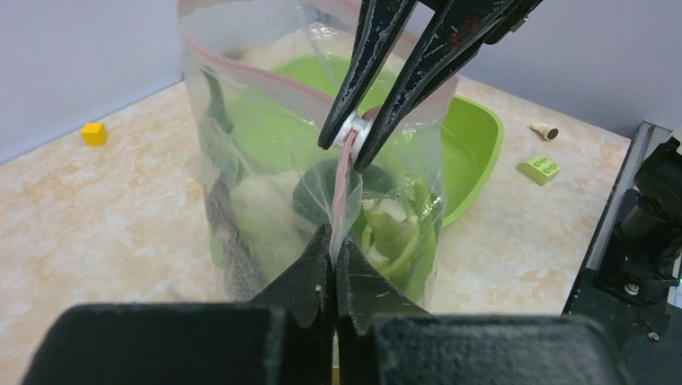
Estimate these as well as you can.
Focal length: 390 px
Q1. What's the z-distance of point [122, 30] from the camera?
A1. The range from the camera to point [122, 30] is 620 millimeters.

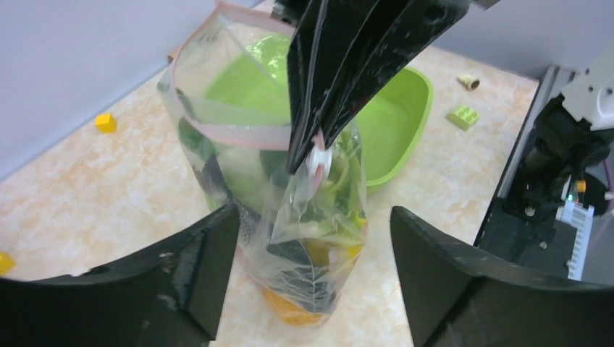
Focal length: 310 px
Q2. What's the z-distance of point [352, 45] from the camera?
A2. The range from the camera to point [352, 45] is 133 millimeters.

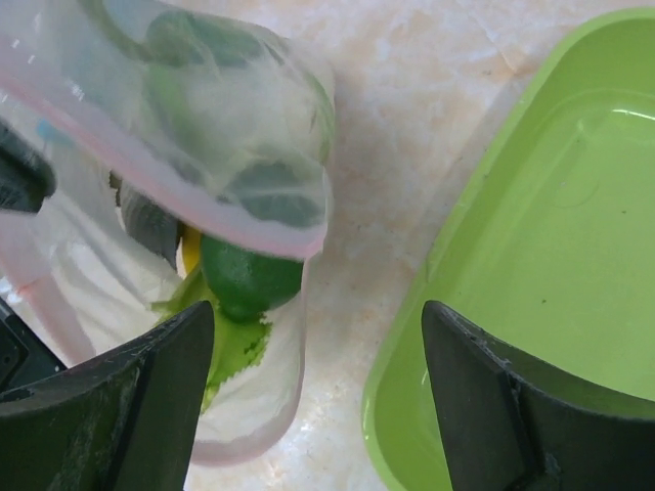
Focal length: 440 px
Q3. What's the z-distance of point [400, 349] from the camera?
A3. The range from the camera to point [400, 349] is 284 millimeters.

